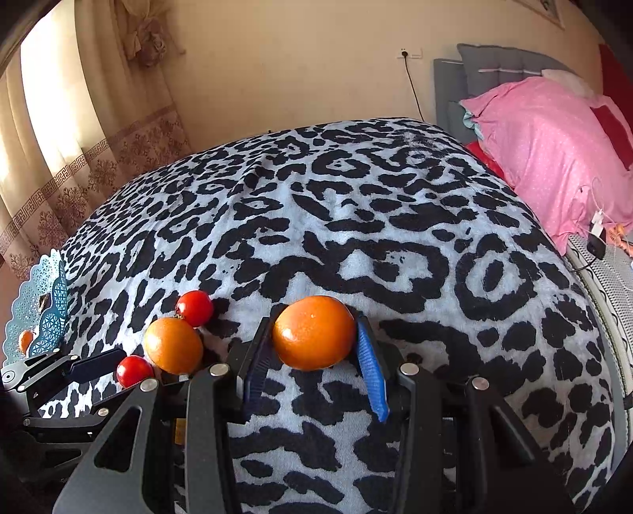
<question>Can you tell me which is farther away, the spot at pixel (117,231) or the spot at pixel (154,125)?</question>
<answer>The spot at pixel (154,125) lies farther out.</answer>
<question>How far from the camera would you say the spot at pixel (335,169) is (centimetres)?</question>
<answer>It's roughly 26.3 centimetres from the lens.</answer>
<question>Guess how far the spot at pixel (434,357) is from the lens. Measure in centimetres.</question>
<answer>The depth is 11.7 centimetres.</answer>
<question>If I'm looking through this camera, how far away is the spot at pixel (318,190) (centimetres)?</question>
<answer>Roughly 23.6 centimetres.</answer>
<question>Tell me if the spot at pixel (319,159) is nearer to the camera than 10 centimetres. Yes or no?</question>
<answer>no</answer>
<question>If I drew a straight line from the spot at pixel (318,190) to the spot at pixel (319,159), how long would it be (centimetres)?</question>
<answer>About 8.0 centimetres, straight-line.</answer>
<question>camera to the spot at pixel (423,396) distance pls
Measure in centimetres.</question>
<answer>Estimated at 6.1 centimetres.</answer>
<question>Distance between the spot at pixel (423,396) and the spot at pixel (117,231) please
Measure in centimetres.</question>
<answer>Approximately 41.4 centimetres.</answer>
